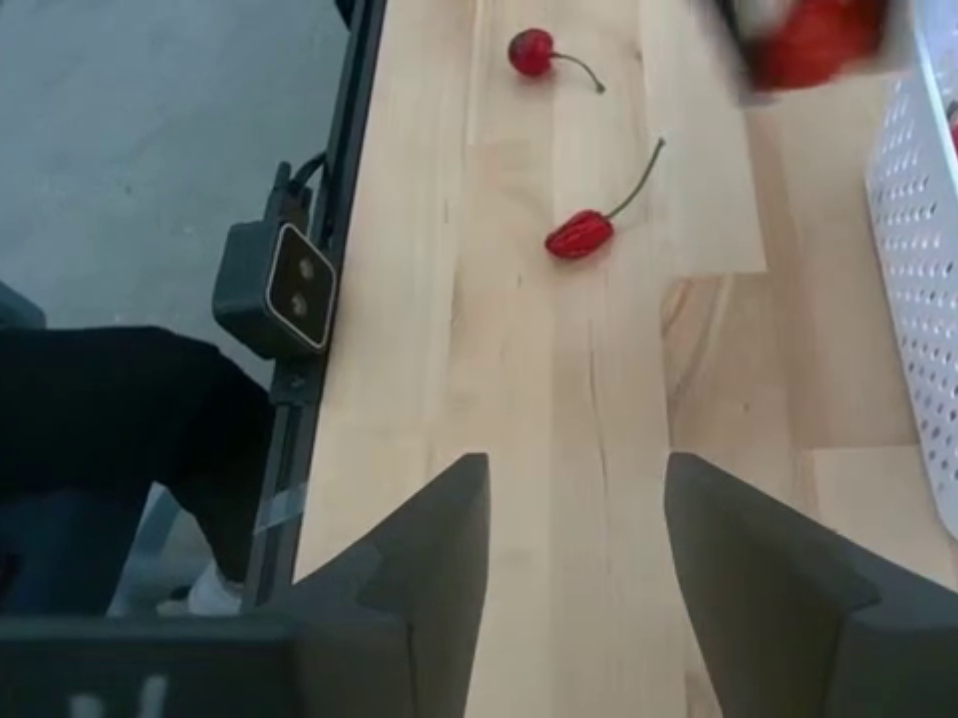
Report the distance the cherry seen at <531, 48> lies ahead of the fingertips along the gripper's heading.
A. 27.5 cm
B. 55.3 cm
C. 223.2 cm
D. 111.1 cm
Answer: A.
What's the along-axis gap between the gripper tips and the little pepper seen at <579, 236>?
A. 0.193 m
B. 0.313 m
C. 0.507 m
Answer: A.
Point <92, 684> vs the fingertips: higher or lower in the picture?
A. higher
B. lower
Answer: B.
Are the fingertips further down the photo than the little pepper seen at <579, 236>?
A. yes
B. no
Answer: A.
